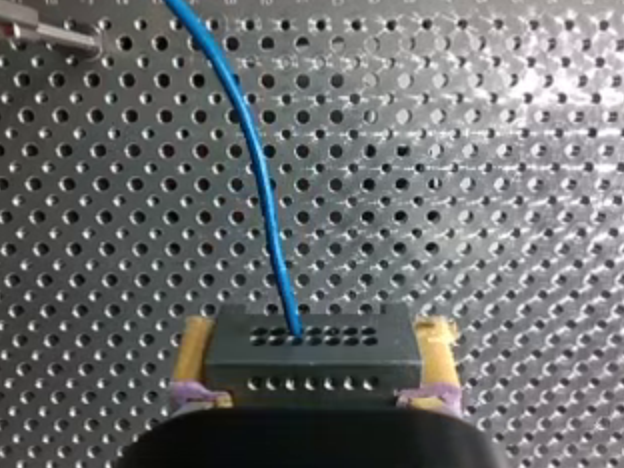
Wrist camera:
Q: How far away from the viewer does the point at (623,427) sit?
A: 38.7 cm
Q: How far away from the viewer does the point at (117,289) sit?
A: 36.1 cm
Q: How far away from the viewer does the point at (457,249) sit?
A: 36.2 cm
Q: How far away from the viewer does the point at (563,215) sit?
A: 36.2 cm
Q: How far away from the viewer does the point at (69,273) sit?
A: 35.9 cm
Q: How far away from the viewer does the point at (167,203) sit?
A: 35.2 cm
Q: Straight-line distance, the point at (563,215) to the point at (457,249)?
A: 6.6 cm
